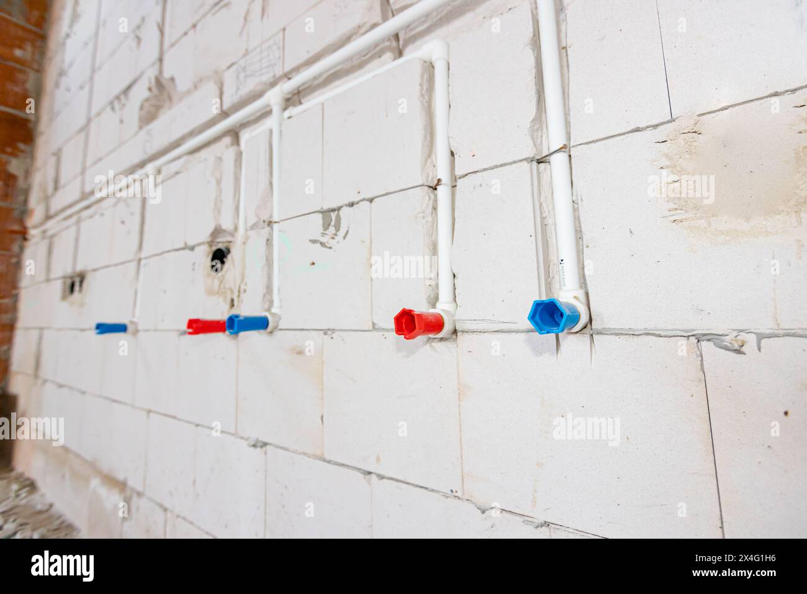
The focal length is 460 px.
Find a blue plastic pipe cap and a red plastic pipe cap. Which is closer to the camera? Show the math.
Blue plastic pipe cap: pixel (553, 316), depth: about 63.7 cm
Red plastic pipe cap: pixel (417, 323), depth: about 71.4 cm
Compare the depths: 63.7 < 71.4
Answer: blue plastic pipe cap
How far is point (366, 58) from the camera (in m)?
0.994
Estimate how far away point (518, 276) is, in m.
0.725
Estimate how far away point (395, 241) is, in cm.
86.8
